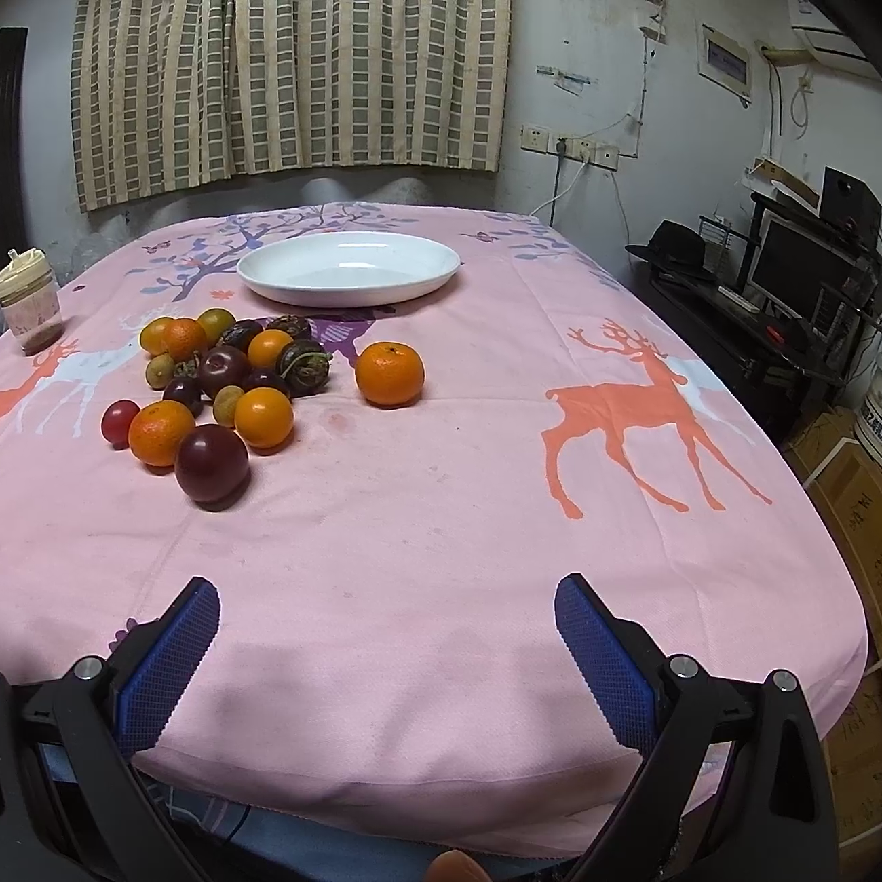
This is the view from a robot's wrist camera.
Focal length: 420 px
(1) Does the width of the orange near x=388, y=368 exceed 0.02m?
Solution: yes
(2) what is distance between the orange near x=388, y=368 and the white oval plate near x=336, y=271
(Unit: m) Just the number.
Solution: 0.290
(3) Which one is farther, camera-wise: the red fruit near x=117, y=420 or the white oval plate?
Solution: white oval plate
